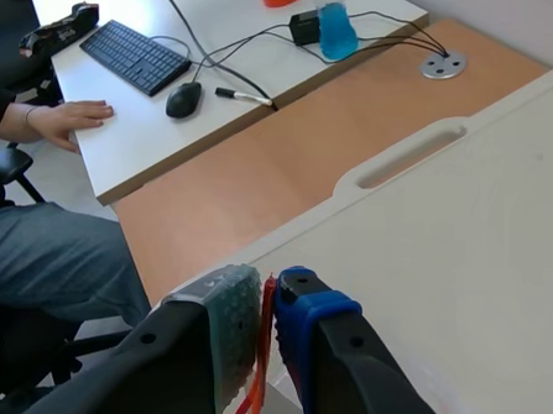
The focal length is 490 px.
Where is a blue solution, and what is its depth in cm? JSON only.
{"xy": [338, 35], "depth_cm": 86.8}
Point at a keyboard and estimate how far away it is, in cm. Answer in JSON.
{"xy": [131, 56], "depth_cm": 107.3}
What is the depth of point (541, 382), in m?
0.283
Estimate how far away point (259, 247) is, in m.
0.392
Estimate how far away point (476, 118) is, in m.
0.413
